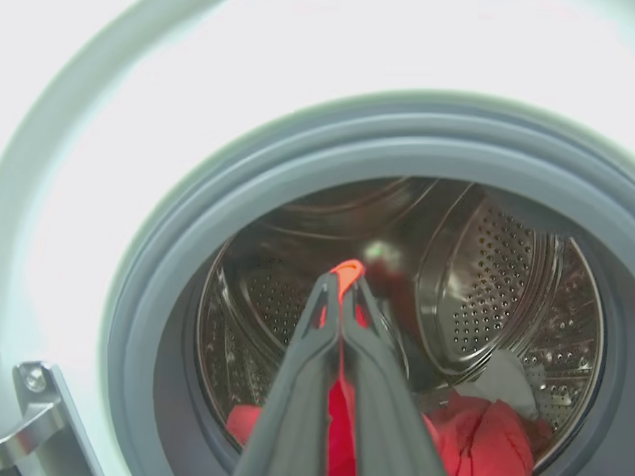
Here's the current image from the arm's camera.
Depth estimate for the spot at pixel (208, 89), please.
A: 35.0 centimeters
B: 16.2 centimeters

B: 16.2 centimeters

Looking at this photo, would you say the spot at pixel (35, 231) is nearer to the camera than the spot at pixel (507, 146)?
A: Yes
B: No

B: No

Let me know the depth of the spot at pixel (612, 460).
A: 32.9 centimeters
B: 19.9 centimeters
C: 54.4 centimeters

B: 19.9 centimeters

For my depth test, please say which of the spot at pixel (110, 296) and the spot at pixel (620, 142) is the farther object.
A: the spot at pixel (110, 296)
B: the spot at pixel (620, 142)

A: the spot at pixel (110, 296)

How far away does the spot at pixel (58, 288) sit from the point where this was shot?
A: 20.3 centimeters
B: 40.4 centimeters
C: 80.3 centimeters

A: 20.3 centimeters

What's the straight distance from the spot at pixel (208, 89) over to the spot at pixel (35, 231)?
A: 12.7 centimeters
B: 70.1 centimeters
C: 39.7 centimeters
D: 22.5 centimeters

A: 12.7 centimeters

